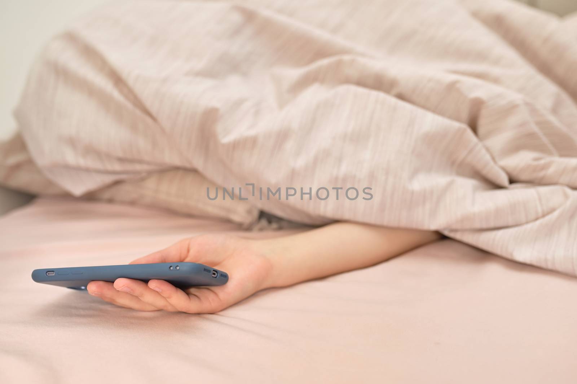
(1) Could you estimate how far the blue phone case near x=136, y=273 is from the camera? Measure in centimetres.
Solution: About 48.5 cm.
